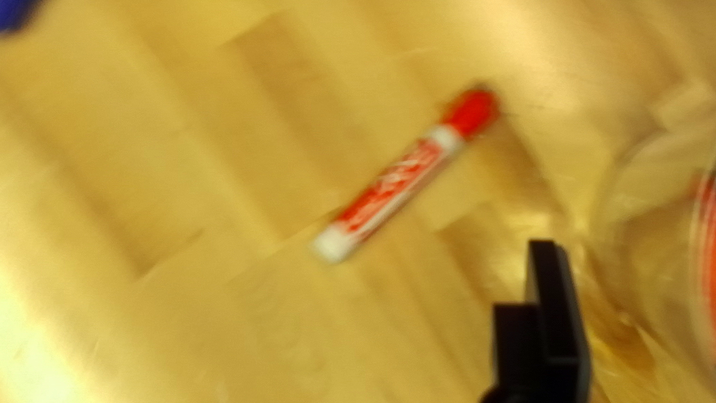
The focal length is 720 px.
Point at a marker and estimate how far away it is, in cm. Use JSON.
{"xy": [473, 112], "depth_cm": 36.7}
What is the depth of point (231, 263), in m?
0.37
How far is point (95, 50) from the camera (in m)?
0.35
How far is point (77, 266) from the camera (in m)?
0.36
